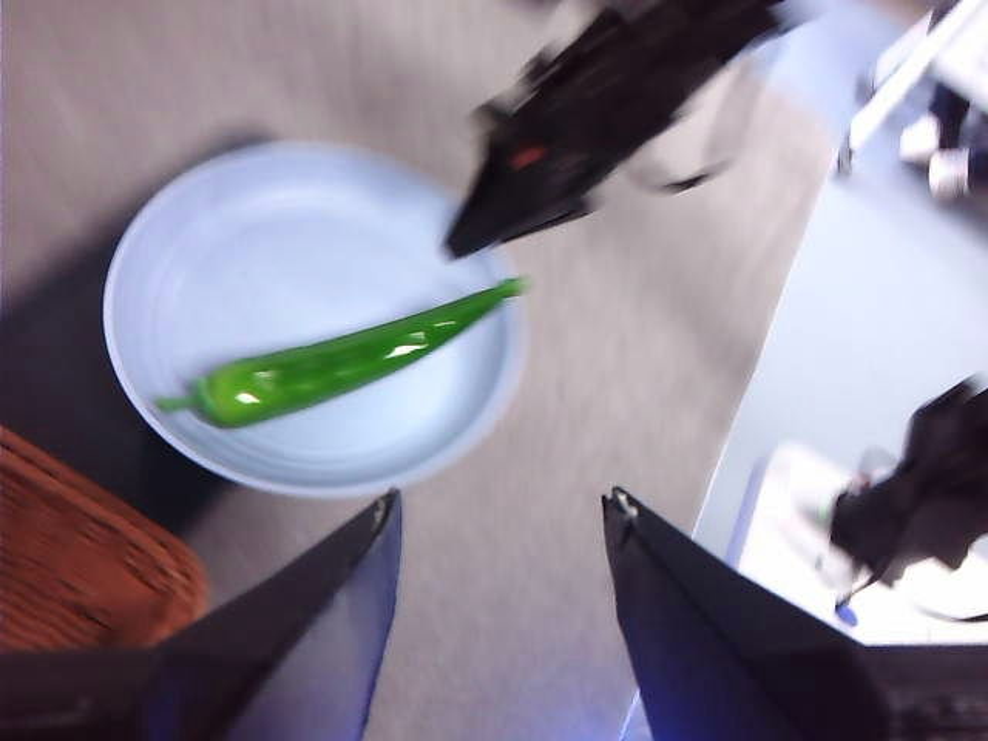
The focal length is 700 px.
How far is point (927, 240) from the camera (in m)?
2.123
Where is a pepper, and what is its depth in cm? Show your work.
Location: (303, 386)
Edges: (338, 336), (353, 388)
Span in pixels = √((353 − 338)² + (388 − 336)²) = 54 px
Actual span ≈ 3.2 cm
Depth = focal length × actual span / span in pixels = 700 × 3.2 / 54 = 41.5 cm
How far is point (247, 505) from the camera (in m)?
0.390
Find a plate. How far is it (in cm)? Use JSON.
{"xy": [210, 284], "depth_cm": 43.0}
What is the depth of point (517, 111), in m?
0.344
